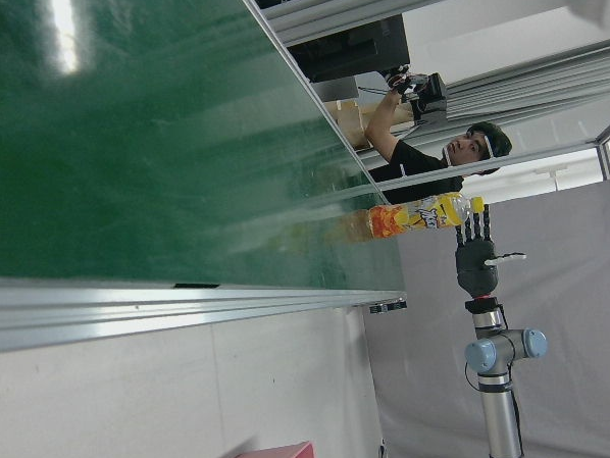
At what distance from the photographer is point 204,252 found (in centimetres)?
24.6

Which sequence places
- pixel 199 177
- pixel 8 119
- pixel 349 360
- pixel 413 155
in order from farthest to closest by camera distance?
pixel 413 155 > pixel 349 360 > pixel 199 177 > pixel 8 119

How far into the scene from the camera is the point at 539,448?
5.005 feet

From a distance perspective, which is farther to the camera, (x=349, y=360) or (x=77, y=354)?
(x=349, y=360)

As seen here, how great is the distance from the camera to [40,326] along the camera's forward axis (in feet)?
0.489

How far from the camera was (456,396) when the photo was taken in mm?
1623

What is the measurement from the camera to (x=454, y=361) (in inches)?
64.48

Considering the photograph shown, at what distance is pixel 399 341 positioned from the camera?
67.12 inches

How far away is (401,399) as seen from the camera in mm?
1679

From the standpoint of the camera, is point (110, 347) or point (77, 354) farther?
point (110, 347)

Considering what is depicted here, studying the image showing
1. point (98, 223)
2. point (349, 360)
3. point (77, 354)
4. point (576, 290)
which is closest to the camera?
point (98, 223)

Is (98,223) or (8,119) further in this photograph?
(98,223)

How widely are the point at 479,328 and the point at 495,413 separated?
0.789 feet

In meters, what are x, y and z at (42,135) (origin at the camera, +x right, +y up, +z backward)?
(-0.086, 0.031, -0.155)

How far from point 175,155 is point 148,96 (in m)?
0.030

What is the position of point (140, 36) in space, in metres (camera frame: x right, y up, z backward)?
(-0.077, 0.091, -0.223)

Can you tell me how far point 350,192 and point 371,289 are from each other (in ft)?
0.590

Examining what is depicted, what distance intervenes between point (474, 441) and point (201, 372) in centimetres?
131.8

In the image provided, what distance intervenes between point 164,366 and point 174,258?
37.1 cm

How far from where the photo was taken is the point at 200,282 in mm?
238

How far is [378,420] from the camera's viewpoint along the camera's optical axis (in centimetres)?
169.1

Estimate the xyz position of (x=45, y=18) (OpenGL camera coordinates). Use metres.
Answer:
(-0.091, 0.074, -0.166)

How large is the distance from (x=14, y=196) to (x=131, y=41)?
10.5 centimetres
